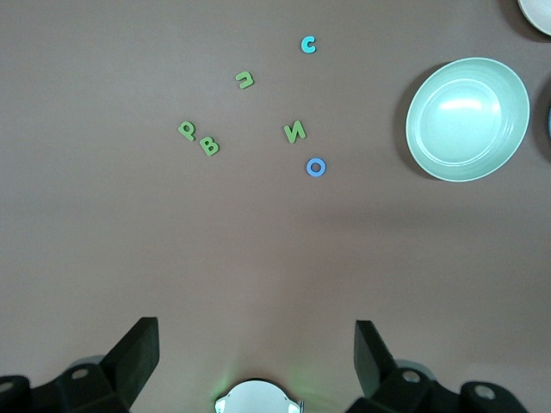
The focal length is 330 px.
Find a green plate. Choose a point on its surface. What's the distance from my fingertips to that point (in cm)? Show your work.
Where the fingertips would meet: pixel (257, 336), depth: about 16.4 cm
Green plate: pixel (469, 111), depth: about 56.1 cm
Ahead = object depth - fingertip depth = 56.1 - 16.4 = 39.7 cm
Right of the fingertips: about 33.5 cm
Down from the fingertips: about -23.0 cm
Total distance = sqrt(ahead^2 + right^2 + down^2) = sqrt(39.7^2 + 33.5^2 + (-23.0)^2) = 56.8 cm
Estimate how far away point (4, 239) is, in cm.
66.1
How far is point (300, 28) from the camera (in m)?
0.540
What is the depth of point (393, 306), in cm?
66.8
